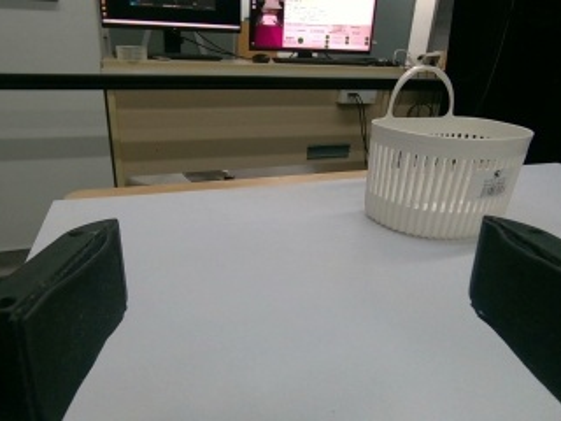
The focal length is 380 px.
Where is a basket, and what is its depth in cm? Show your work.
Location: (446, 176)
Endpoints: (373, 133), (515, 184)
Size in the image = √((515 − 373)² + (184 − 133)²) = 151 px
True size ≈ 14.2 cm
Distance = focal length × true size ÷ size in the image = 380 × 14.2 ÷ 151 = 35.7 cm
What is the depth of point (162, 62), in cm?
132.4
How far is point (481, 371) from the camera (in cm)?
21.6
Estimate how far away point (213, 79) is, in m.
1.13
